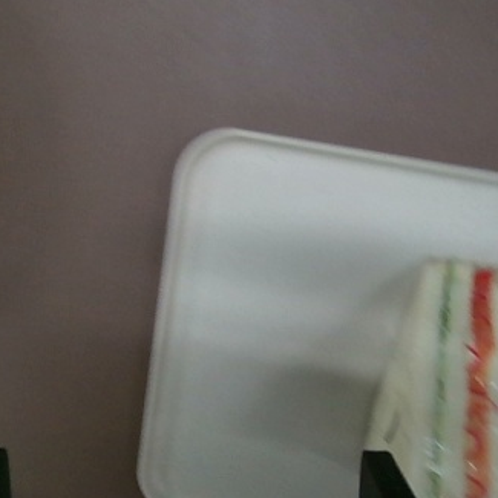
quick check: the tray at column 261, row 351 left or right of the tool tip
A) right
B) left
A)
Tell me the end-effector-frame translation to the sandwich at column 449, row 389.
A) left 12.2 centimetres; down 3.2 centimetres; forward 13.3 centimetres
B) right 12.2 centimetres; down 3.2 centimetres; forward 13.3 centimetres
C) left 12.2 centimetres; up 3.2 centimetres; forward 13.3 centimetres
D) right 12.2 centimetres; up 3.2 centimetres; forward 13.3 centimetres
B)
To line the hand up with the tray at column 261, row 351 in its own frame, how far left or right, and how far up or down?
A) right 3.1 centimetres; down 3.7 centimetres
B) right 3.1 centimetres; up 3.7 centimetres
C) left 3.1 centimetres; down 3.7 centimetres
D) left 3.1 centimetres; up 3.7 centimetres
A)
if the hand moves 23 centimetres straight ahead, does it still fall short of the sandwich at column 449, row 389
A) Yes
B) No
B)
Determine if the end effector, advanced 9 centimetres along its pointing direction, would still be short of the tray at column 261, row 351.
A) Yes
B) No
A)
